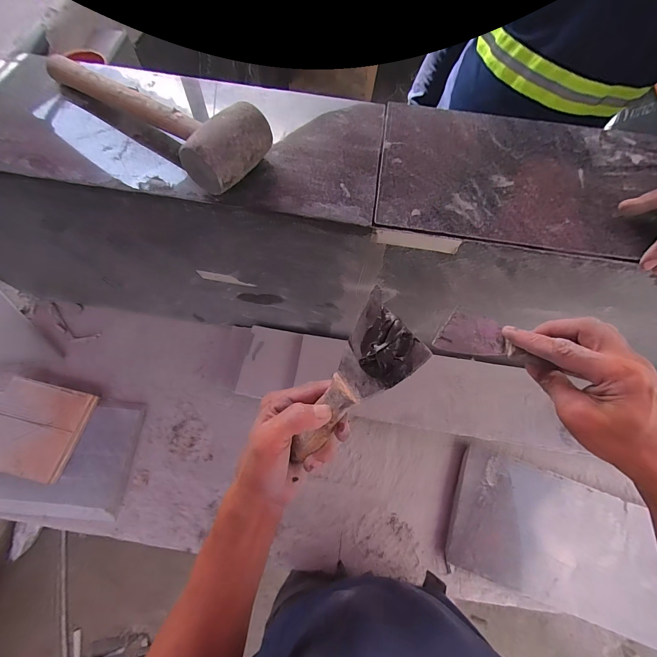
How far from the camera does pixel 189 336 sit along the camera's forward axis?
29.37 inches

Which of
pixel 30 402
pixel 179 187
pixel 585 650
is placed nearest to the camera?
pixel 179 187

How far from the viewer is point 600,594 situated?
57.8cm

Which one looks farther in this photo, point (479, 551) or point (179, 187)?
point (479, 551)

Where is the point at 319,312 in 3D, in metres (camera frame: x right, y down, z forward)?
(-0.018, -0.030, 0.604)

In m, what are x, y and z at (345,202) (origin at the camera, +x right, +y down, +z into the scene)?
(0.020, -0.150, 0.383)

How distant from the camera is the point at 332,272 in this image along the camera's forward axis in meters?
0.473

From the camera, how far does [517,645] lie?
1.187 metres

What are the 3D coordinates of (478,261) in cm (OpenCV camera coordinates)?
(18.9, -8.4, 40.4)

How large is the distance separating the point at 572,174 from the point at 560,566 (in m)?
0.679

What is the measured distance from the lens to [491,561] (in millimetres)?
592

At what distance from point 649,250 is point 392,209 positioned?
0.288 m

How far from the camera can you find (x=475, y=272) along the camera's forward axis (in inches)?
16.79

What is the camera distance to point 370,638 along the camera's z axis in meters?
0.293

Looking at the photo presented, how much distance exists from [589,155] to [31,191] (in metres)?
0.729

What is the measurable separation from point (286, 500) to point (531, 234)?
39.7cm

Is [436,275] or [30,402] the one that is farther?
[30,402]

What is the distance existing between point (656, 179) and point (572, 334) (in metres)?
0.300

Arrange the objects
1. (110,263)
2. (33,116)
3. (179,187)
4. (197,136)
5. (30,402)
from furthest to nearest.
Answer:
(30,402), (110,263), (33,116), (179,187), (197,136)

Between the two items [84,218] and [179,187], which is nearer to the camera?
[179,187]

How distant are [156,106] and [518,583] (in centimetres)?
93.3

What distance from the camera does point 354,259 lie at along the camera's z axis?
0.436 m

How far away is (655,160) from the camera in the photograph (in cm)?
43.2
